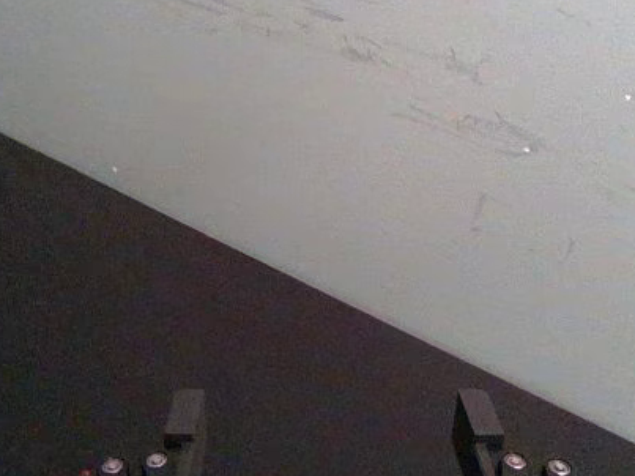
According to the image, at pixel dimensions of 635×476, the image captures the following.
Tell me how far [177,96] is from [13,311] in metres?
0.183

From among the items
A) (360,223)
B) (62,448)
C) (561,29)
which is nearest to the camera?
(62,448)

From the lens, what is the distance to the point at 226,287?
1.338 ft

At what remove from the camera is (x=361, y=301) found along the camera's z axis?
453mm

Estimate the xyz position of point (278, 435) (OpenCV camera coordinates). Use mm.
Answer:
(-21, 103, 327)

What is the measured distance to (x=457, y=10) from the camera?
1.176ft

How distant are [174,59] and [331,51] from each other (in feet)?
0.368

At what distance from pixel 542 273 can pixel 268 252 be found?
7.47 inches

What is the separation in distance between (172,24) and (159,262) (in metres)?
0.161

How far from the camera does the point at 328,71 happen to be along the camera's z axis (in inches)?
15.53

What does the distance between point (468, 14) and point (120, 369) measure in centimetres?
27.8

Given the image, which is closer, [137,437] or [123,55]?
[137,437]

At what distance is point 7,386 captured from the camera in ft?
0.970

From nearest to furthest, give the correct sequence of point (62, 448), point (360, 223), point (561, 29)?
1. point (62, 448)
2. point (561, 29)
3. point (360, 223)

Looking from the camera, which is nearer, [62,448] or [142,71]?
[62,448]

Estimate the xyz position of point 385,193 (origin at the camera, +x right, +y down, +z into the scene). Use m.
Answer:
(0.045, -0.030, 0.415)

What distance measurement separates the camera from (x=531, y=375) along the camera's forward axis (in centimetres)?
43.9

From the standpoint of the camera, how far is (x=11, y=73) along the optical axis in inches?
18.10

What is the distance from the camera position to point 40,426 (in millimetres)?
286

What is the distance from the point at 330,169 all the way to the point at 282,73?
71 millimetres

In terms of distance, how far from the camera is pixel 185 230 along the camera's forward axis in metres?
0.443

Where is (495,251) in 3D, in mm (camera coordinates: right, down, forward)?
(116, 8, 410)
